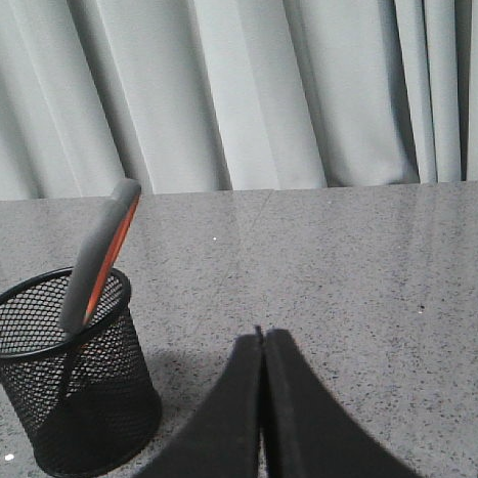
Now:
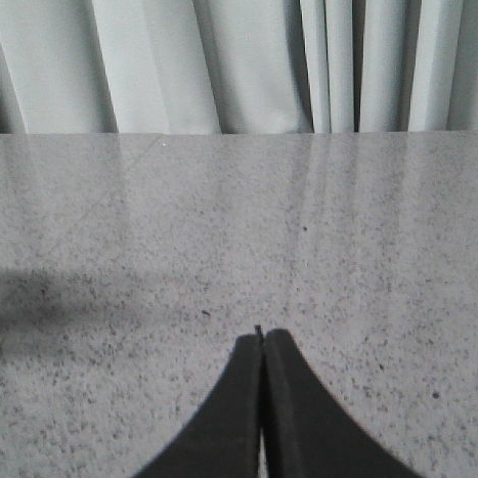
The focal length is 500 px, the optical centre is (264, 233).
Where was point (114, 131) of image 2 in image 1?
[229, 189]
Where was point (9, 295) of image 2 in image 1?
[169, 379]
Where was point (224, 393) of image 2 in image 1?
on the gripper
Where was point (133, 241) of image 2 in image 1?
[263, 320]
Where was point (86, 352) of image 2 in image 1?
hidden
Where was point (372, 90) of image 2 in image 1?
out of view
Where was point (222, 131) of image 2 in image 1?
[328, 185]
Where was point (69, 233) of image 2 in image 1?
[207, 311]
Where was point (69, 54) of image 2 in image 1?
[188, 124]
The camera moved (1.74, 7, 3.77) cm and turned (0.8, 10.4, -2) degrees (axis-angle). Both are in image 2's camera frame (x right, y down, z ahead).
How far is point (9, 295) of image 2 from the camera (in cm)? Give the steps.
Match in image 1: (169, 379)
Lens distortion: small
Corrected for the turn = (169, 379) rotated by (-0.8, -10.4, 2) degrees = (64, 390)
Parallax in y = 390 - 295 = 95 px
Pixels from centre = 390 - 233 = 157 px
Depth = (focal length * move down - pixels from centre * move ahead) / parallax = (500 * 7 - 157 * 3.77) / 95 = (3500 - 591.89) / 95 = 2908.11 / 95 = 30.6 cm
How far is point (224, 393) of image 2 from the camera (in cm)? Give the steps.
Match in image 1: it moves with the camera, so can't triangulate
Depth: about 8.6 cm
